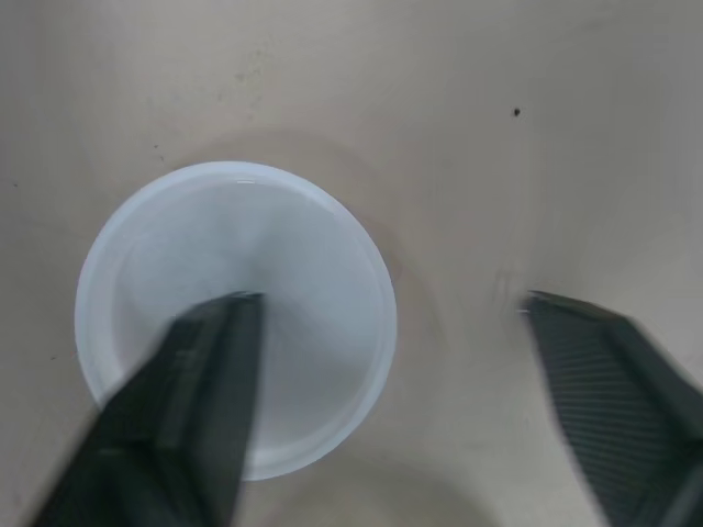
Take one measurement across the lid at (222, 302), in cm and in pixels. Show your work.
Actual size ≈ 7.3 cm
Endpoints: (95, 239), (384, 383)
Apparent size = √((384 − 95)² + (383 − 239)²) = 323 px
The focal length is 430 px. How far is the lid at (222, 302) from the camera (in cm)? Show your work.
Distance = focal length × actual size / apparent size = 430 × 7.3 / 323 = 9.7 cm
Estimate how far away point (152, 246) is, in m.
0.094
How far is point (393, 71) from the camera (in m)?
0.097
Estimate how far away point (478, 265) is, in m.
0.098
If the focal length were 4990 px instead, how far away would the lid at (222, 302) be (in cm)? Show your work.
Distance = focal length × actual size / apparent size = 4990 × 7.3 / 323 = 112.8 cm
